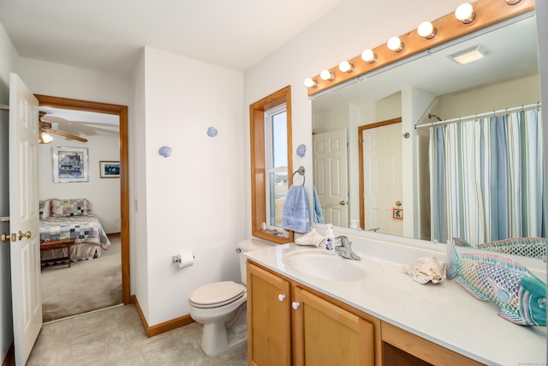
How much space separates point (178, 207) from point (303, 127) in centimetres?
130

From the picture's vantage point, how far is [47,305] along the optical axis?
8.98 ft

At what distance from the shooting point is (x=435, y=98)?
49.3 inches

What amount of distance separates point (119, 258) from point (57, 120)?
8.78 ft

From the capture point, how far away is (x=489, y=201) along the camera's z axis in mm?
1110

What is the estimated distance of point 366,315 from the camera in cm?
95

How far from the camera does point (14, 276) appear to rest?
5.41ft

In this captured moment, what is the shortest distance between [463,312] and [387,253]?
0.57 meters

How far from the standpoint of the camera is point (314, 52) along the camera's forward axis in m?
1.87

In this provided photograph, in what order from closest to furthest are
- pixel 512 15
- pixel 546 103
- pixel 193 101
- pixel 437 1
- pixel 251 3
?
pixel 546 103
pixel 512 15
pixel 437 1
pixel 251 3
pixel 193 101

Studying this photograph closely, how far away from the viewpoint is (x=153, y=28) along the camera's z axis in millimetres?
1885

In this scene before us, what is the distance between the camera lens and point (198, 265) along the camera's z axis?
2.41 m

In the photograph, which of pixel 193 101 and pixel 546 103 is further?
pixel 193 101

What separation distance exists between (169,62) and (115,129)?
3823mm

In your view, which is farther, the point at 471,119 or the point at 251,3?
the point at 251,3

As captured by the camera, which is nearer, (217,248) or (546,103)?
(546,103)

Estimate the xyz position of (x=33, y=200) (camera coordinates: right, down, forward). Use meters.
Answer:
(-1.97, 0.14, 2.10)

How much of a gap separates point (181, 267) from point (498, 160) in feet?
7.36

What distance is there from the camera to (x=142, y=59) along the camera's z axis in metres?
2.22

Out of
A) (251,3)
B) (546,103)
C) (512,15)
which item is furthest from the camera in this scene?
(251,3)

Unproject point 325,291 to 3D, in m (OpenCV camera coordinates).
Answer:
(0.22, 0.46, 1.09)

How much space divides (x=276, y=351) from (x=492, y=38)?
180cm

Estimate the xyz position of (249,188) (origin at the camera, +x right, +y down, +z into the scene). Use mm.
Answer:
(-251, 53, 2639)
